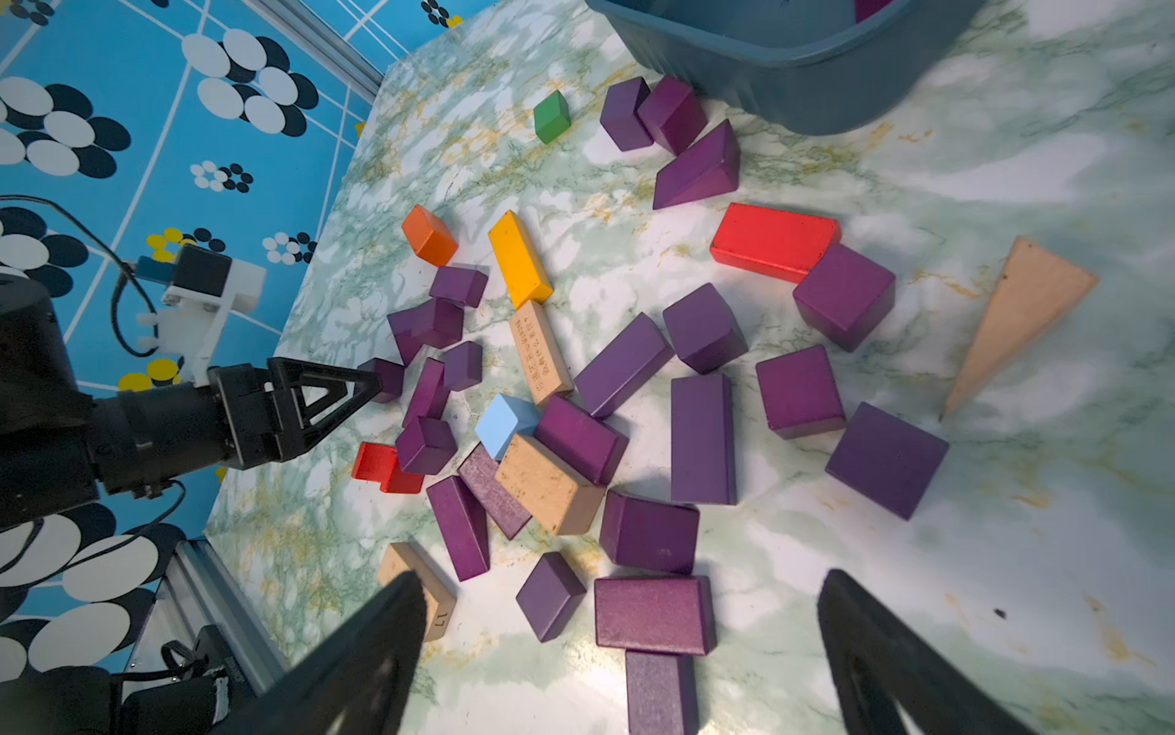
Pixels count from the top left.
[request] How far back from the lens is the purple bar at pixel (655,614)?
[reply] 190mm.
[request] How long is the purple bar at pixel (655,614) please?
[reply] 58mm.
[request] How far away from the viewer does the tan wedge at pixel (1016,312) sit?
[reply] 143mm.
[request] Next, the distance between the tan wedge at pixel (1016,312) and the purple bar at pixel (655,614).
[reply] 180mm.
